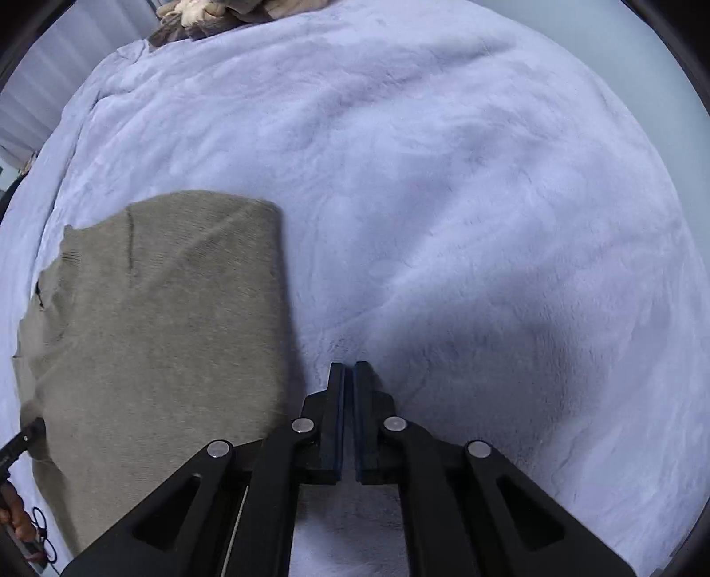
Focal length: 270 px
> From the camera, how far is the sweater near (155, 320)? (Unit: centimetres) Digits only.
11.2
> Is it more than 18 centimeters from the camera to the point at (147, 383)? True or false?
False.
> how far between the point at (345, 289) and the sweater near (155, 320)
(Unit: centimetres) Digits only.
9.7
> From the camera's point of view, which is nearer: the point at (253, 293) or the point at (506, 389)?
point at (506, 389)
